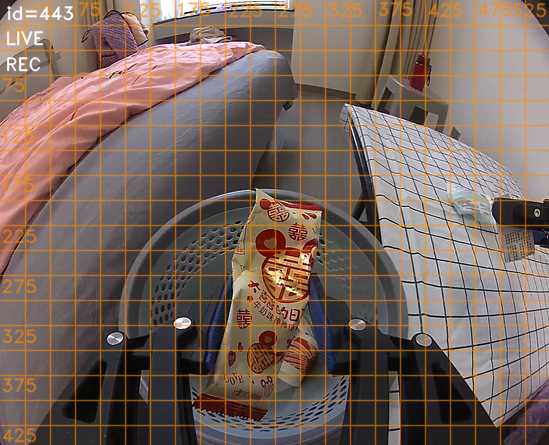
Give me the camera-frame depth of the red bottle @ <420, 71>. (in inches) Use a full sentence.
The red bottle @ <420, 71> has a depth from the camera of 27.9 inches.
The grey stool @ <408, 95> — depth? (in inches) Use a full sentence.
From the lens, the grey stool @ <408, 95> is about 29.4 inches away.
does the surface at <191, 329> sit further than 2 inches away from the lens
yes
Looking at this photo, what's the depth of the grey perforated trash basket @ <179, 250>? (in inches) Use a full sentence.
The camera sees the grey perforated trash basket @ <179, 250> at a depth of 9.5 inches.
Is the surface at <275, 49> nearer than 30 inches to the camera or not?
no
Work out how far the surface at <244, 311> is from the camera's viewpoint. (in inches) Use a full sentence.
The image puts the surface at <244, 311> at a depth of 3.9 inches.
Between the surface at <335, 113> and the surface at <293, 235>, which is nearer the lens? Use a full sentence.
Comparing how far the surface at <293, 235> and the surface at <335, 113> are from the camera, the nearer is the surface at <293, 235>.
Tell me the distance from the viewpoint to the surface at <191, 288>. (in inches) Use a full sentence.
Relative to the camera, the surface at <191, 288> sits at a depth of 11.0 inches.
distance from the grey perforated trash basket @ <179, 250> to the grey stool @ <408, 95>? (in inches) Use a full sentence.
Measured in 3D, the distance from the grey perforated trash basket @ <179, 250> to the grey stool @ <408, 95> is 40.9 inches.
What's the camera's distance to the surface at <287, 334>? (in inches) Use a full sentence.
The surface at <287, 334> is at a depth of 3.9 inches.
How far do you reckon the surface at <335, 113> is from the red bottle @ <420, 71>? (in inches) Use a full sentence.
The actual distance between the surface at <335, 113> and the red bottle @ <420, 71> is close to 32.8 inches.
